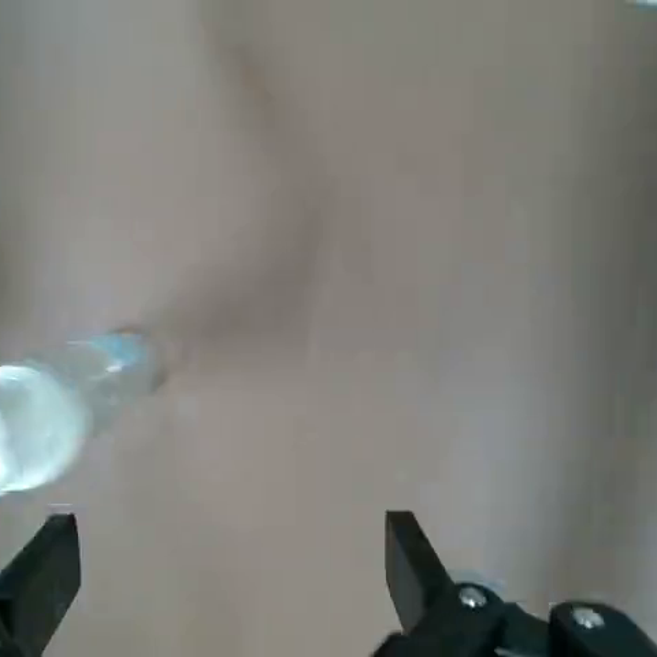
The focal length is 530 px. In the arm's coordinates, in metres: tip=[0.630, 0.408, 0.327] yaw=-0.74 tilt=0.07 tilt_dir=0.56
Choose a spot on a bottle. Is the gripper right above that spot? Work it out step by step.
Bottle: pixel (33, 419)
Where the gripper would land: (251, 374)
Offset right in the picture ≈ -0.104 m
Offset up in the picture ≈ 0.006 m (measured parallel to the ground, though from here the point appears below the landing spot)
Picture right, in the arm's axes = (cos(yaw), sin(yaw)) = (cos(-0.74), sin(-0.74)) = (0.738, -0.674)
Picture up, in the arm's axes = (-sin(yaw), cos(yaw)) = (0.674, 0.738)
Move = offset right * picture right + offset up * picture up = -0.104 * (0.738, -0.674) + 0.006 * (0.674, 0.738) = (-0.073, 0.075) m
Goal = tip + move = (0.630, 0.408) + (-0.073, 0.075) = (0.557, 0.483) m
Length of the move = sqrt((-0.073)^2 + 0.075^2) = 0.105 m
Lined up (within 0.02 m)? 0.105 >= 0.02, so no
